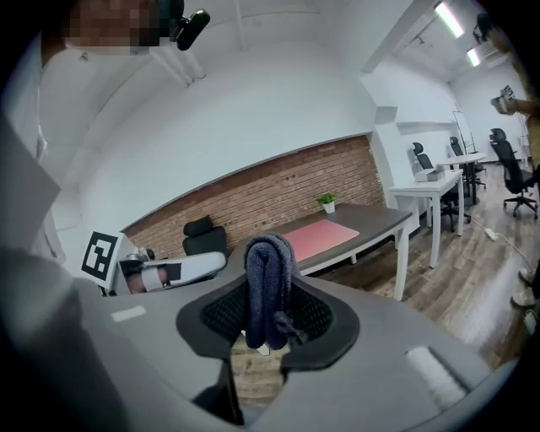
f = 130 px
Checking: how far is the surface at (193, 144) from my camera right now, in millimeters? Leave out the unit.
1116
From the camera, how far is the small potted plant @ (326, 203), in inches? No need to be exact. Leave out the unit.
44
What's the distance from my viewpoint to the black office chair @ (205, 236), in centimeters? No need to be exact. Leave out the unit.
123
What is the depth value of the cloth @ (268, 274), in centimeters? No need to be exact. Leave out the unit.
8
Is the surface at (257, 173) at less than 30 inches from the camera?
no
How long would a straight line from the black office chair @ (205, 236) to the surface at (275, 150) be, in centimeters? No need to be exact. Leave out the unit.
111
